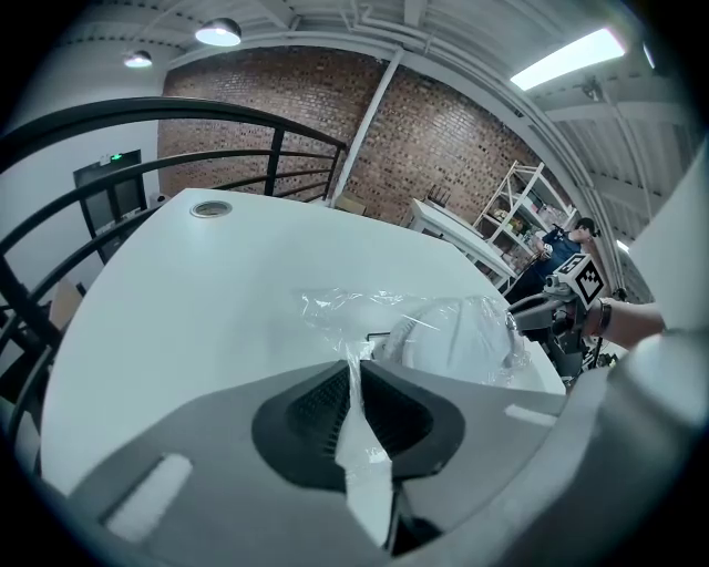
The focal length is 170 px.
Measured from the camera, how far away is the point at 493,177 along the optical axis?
1775 mm

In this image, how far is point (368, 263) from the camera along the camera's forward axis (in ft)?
0.838

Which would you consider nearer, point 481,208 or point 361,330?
point 361,330

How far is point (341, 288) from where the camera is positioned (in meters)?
0.195

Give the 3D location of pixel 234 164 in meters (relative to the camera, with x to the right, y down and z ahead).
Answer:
(-2.197, -2.132, 2.319)

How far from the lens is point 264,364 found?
0.352ft

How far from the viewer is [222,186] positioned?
26.77 inches

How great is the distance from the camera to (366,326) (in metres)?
0.169

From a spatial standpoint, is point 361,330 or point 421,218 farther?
point 421,218

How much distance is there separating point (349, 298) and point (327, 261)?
2.47 inches

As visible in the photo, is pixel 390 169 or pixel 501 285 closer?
pixel 501 285

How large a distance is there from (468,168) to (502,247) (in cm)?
137.1

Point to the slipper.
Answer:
[466, 339]

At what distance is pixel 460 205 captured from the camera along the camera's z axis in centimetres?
213.2

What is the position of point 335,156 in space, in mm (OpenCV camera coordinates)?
(-256, -1652, 1934)

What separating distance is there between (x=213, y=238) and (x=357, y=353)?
214 mm

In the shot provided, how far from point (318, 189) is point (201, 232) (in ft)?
8.599

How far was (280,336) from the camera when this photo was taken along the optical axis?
12.8 cm
